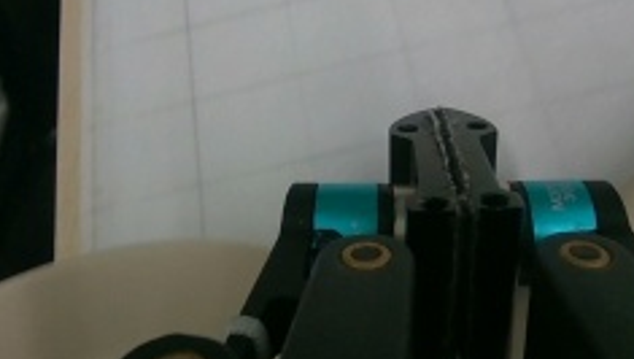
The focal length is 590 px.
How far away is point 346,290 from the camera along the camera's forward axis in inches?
2.42

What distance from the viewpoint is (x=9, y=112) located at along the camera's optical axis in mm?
281

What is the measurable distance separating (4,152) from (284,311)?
24.7 centimetres

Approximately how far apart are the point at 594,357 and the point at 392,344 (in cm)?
1.8

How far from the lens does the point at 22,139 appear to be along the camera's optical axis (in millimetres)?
284

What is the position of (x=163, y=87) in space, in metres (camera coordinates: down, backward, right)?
(-0.027, -0.177, -0.045)

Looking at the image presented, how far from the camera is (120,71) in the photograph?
179 mm

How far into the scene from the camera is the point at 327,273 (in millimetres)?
64

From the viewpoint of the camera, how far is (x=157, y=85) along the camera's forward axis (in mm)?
177

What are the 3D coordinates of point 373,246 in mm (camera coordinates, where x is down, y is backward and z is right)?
(8, -68, 7)

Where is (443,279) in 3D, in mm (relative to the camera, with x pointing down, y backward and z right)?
(12, -73, 16)

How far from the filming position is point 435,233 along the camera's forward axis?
7.1cm

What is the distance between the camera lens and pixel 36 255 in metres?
0.26

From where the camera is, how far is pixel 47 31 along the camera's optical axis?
287 mm
